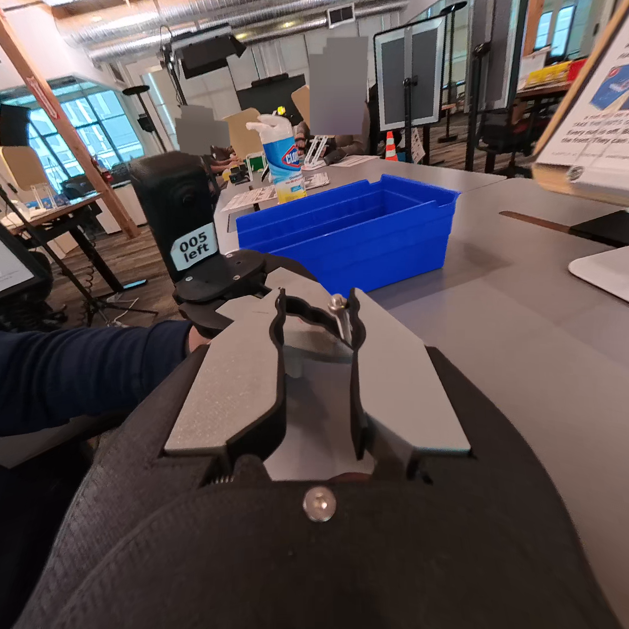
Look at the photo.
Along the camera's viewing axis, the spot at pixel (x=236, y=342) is 9.5 centimetres out.
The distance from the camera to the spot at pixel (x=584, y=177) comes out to 23.2 centimetres.
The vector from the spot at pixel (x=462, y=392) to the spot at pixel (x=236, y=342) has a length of 7.2 centimetres.
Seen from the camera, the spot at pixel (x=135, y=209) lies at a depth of 488.6 centimetres.
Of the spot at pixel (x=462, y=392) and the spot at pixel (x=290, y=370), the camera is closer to the spot at pixel (x=462, y=392).
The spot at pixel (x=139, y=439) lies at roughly 6.5 centimetres from the camera.
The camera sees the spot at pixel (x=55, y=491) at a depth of 33.1 centimetres.
